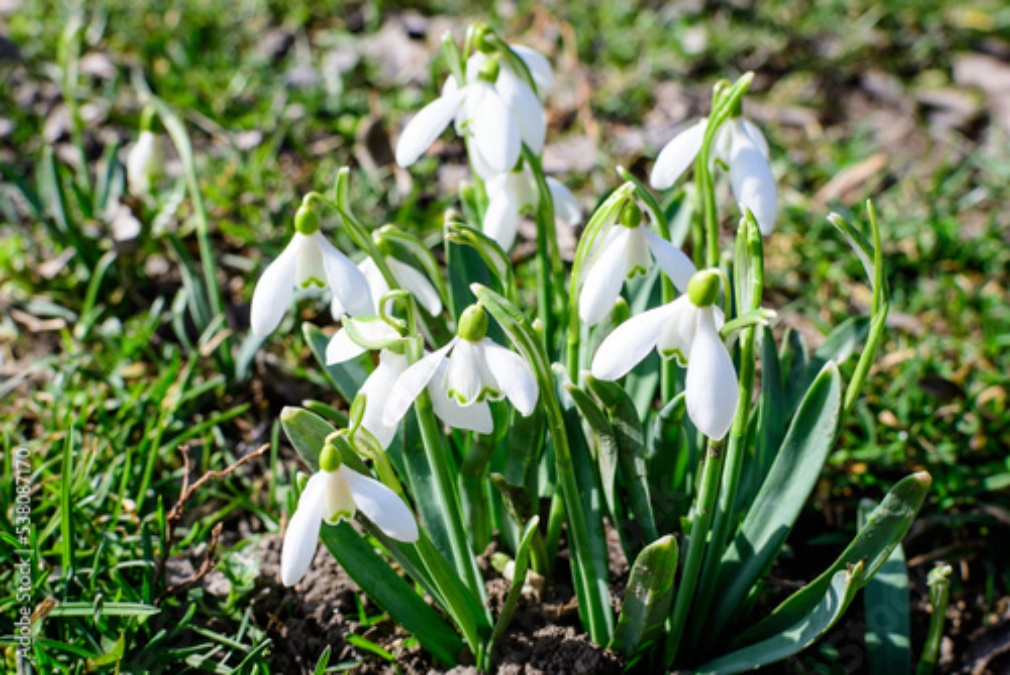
Between the white snowdrop flower at (681, 344) and the green leaf at (778, 498), the one more in the foreground is the white snowdrop flower.
The true width of the green leaf at (778, 498) is 0.5 inches.
The white snowdrop flower at (681, 344) measures 1.2 inches across.
The depth of the green flower stem at (738, 429) is 13.9 inches.
